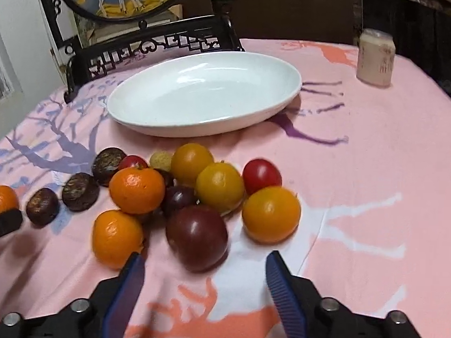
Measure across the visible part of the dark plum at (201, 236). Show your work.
True span ~ 3.6 cm
Opposite edges: (170, 248), (226, 228)
Apparent span = sqrt((226 - 170)**2 + (248 - 228)**2) = 59 px
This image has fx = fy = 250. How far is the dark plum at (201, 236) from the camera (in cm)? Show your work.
Distance from the camera = focal length * true span / apparent span = 250 * 3.6 / 59 = 15.3 cm
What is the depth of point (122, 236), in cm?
15.2
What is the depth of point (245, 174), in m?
0.185
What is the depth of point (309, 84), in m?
0.323
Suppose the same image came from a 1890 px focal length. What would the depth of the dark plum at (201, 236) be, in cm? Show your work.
Distance from the camera = focal length * true span / apparent span = 1890 * 3.6 / 59 = 115.3 cm
